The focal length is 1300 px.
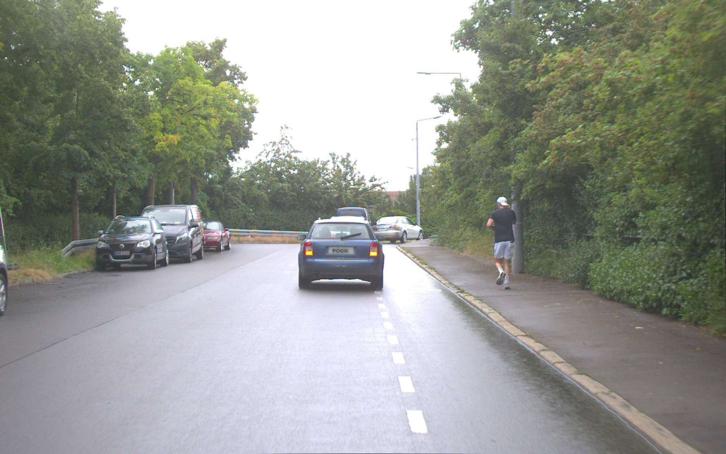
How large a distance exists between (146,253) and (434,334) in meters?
21.0

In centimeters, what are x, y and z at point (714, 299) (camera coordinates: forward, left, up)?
(1565, -427, -92)

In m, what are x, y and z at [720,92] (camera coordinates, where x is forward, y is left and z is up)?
(13.27, -3.69, 1.32)

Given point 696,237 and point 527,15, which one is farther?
point 527,15

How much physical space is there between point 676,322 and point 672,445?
355 inches

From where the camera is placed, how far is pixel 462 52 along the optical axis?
34.8 m

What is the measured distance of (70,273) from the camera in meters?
32.1

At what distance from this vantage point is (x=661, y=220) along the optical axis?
62.6 feet

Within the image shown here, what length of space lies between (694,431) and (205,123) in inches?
1879

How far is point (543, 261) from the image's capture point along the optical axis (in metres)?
32.8

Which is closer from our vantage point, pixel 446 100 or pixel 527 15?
pixel 527 15

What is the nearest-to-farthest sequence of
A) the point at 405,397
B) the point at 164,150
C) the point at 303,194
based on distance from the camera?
the point at 405,397
the point at 164,150
the point at 303,194

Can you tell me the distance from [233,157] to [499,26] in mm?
34528

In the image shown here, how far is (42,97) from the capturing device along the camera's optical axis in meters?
28.0

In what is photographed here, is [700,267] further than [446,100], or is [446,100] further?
[446,100]

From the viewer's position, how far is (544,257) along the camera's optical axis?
32273mm

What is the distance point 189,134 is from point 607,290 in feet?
102

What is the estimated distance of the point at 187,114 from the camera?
169 feet

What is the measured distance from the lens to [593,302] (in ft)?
69.4

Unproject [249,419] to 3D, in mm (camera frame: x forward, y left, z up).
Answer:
(9329, 797, -1410)

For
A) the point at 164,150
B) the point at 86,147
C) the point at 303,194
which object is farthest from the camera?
the point at 303,194

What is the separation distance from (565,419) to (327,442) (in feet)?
6.62

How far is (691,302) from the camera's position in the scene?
54.6 feet
